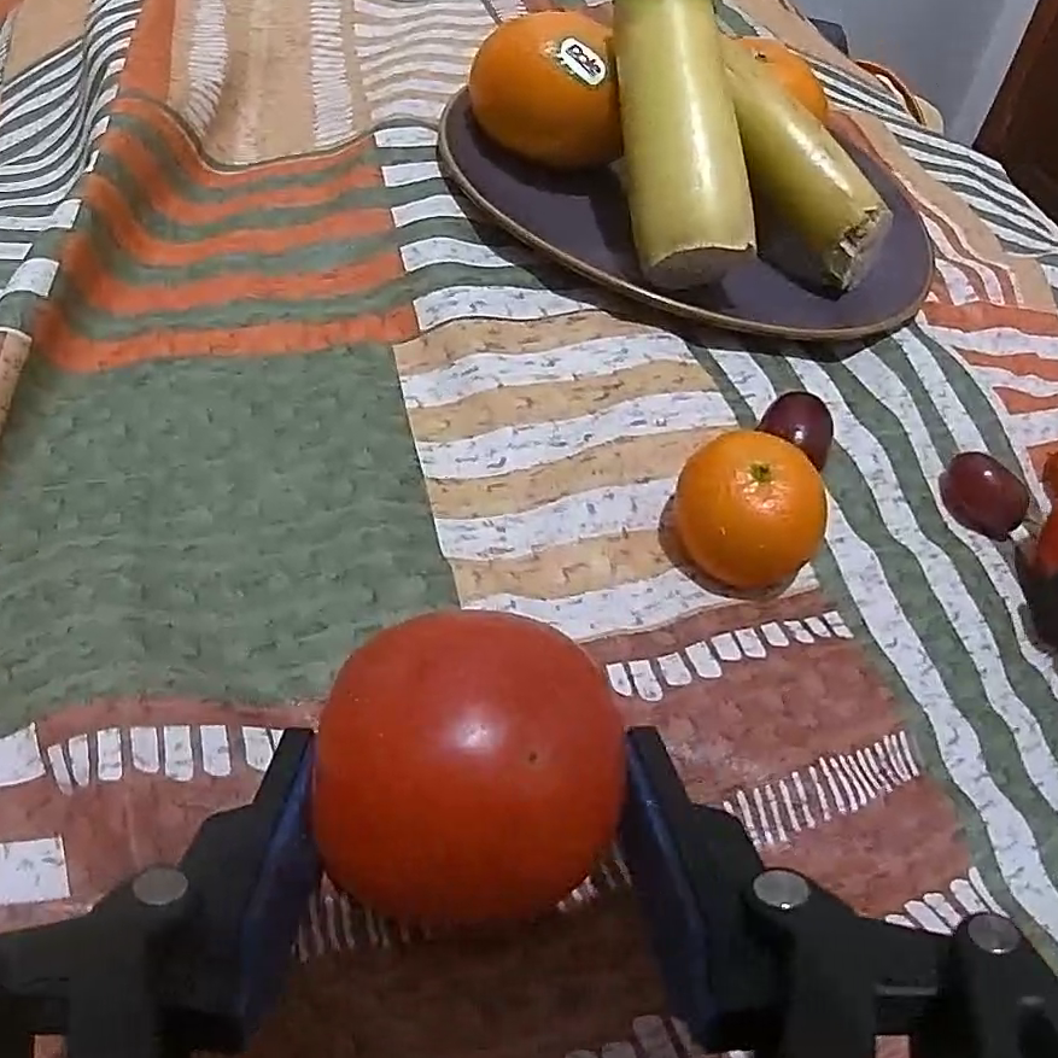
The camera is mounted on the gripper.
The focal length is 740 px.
To help a person at the camera spot the small orange at (750, 501), should I tell them it's right or left of the tomato at (469, 761)?
(A) left (B) right
B
Does the tomato at (469, 761) sit sideways between the small dark fruit at (986, 495) and the image's right edge?
(A) yes (B) no
B
At a constant speed, which of the tomato at (469, 761) or the small dark fruit at (986, 495) would the camera reach later if heading straight for it?
(A) the small dark fruit (B) the tomato
A
If the tomato at (469, 761) is ranked as more distant from the camera than the small orange at (750, 501), is that ranking wrong or correct?
(A) wrong (B) correct
A
